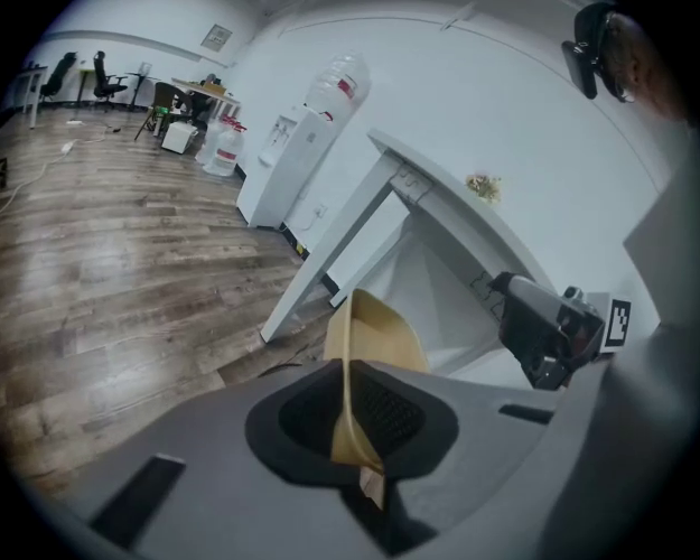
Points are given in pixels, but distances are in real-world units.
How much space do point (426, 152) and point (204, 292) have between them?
1234 mm

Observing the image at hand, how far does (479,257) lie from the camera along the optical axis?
0.825 feet

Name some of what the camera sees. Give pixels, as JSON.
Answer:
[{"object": "container", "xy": [381, 333]}, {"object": "water dispenser", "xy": [309, 152]}]

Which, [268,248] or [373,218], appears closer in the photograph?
[373,218]

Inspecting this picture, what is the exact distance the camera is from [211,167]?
115.8 centimetres

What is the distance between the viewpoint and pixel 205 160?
115.6 centimetres

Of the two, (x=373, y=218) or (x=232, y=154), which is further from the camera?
(x=232, y=154)

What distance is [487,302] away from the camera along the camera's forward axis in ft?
1.37

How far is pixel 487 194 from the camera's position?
531 millimetres

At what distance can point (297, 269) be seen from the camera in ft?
3.55

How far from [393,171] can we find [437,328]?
2.676 ft

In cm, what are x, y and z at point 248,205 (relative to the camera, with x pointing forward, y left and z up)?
(101.3, 71.2, 52.4)

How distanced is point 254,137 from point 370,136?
6.355 ft

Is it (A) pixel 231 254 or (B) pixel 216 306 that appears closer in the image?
(B) pixel 216 306

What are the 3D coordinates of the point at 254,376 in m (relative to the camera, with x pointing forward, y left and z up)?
(0.498, 0.334, -0.344)

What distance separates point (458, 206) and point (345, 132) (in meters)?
1.06

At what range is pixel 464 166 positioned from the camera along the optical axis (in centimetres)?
63.5

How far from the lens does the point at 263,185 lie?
90.2cm
